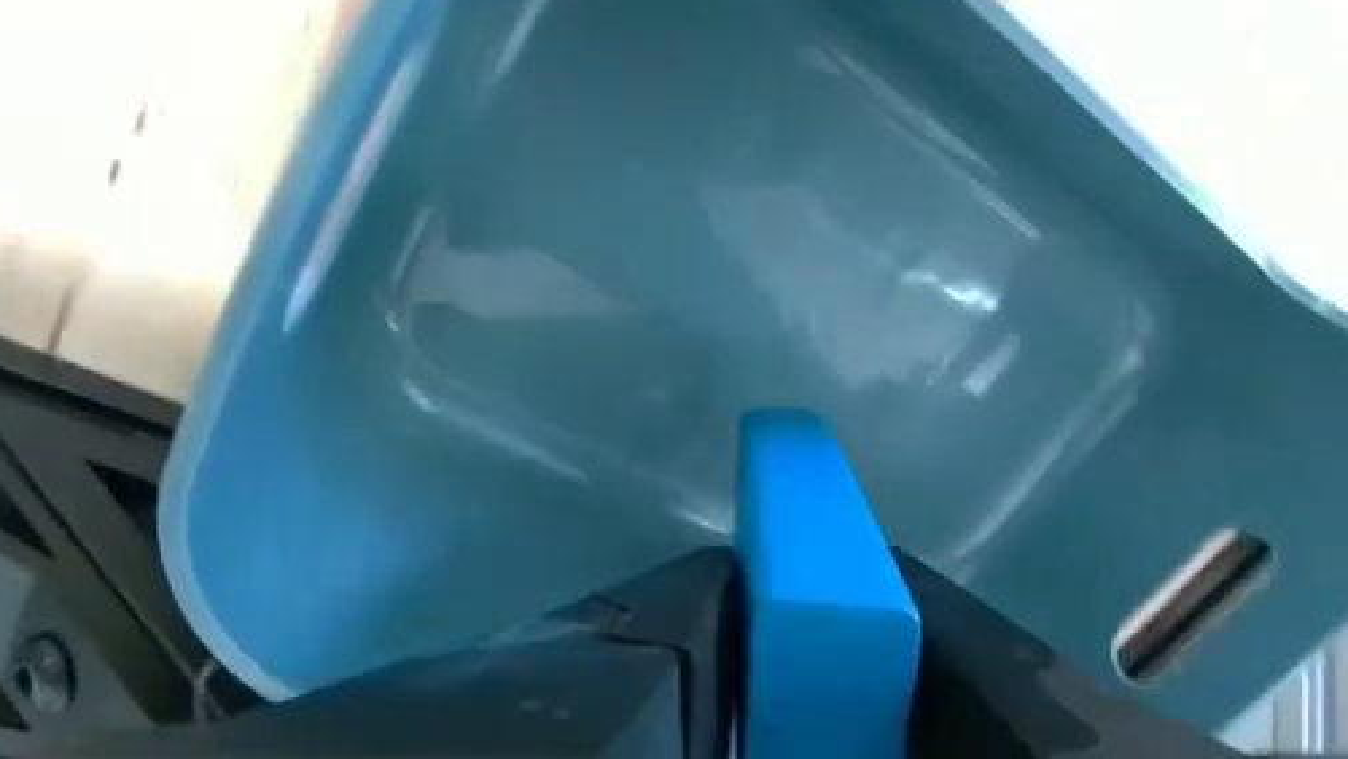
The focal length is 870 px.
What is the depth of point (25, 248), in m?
0.119
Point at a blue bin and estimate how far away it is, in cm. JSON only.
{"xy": [703, 184], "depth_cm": 13.4}
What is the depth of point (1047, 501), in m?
0.170
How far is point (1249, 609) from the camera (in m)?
0.141
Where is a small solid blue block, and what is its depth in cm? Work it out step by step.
Position in the image: (835, 633)
Edges: (749, 628), (918, 628)
Size in pixels = 918 - 749 = 169 px
Real size: about 1.5 cm
Distance = focal length * real size / size in pixels = 870 * 1.5 / 169 = 7.7 cm
